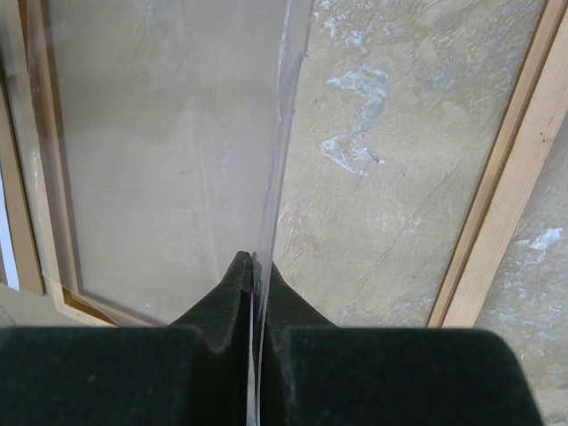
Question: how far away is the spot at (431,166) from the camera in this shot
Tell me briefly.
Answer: Close to 21.5 cm.

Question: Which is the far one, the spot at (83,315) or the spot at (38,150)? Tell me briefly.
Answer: I'd go with the spot at (83,315).

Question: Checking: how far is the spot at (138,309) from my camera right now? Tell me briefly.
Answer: Depth: 34.2 cm.

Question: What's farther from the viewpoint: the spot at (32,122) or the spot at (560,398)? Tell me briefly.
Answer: I'd go with the spot at (32,122).

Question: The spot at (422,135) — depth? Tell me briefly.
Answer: It's roughly 21.1 cm from the lens.

